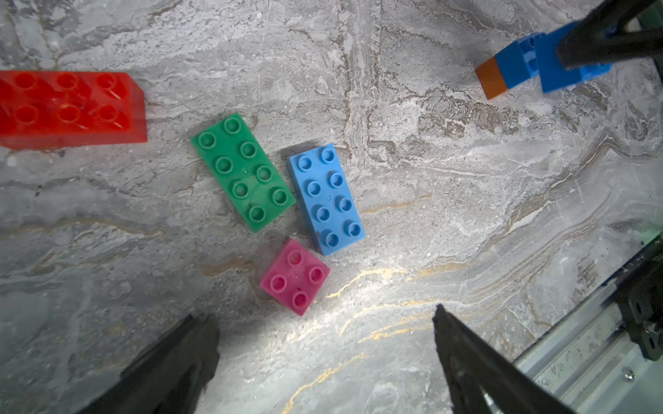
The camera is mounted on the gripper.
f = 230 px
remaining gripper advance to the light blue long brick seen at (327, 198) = 7.2 cm
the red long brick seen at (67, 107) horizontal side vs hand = left
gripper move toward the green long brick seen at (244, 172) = left 4.9 cm, up 3.8 cm and forward 6.6 cm
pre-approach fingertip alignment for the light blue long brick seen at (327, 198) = right 0.0 cm and up 1.9 cm
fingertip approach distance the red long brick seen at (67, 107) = 6.0 cm
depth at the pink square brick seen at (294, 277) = 13.9 cm
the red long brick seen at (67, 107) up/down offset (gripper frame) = up 7.3 cm
